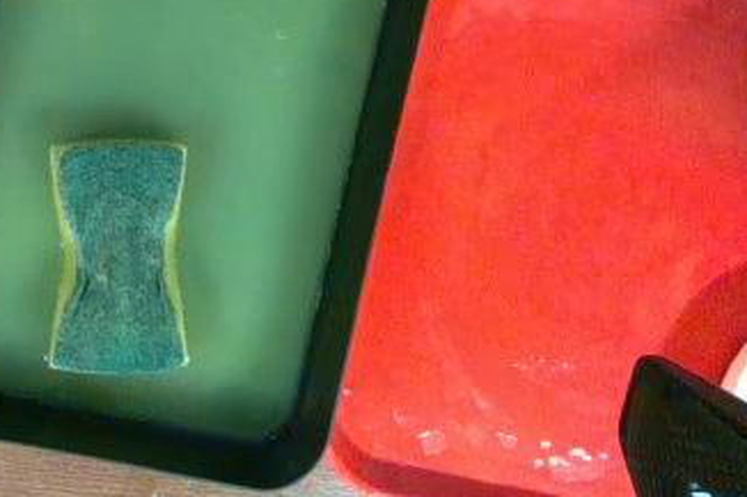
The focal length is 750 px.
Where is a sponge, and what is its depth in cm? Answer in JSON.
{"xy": [115, 175], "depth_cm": 29.7}
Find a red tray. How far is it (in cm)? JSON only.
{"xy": [599, 234], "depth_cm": 36.4}
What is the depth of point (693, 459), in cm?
8.1
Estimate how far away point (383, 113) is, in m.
0.333
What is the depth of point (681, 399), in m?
0.083
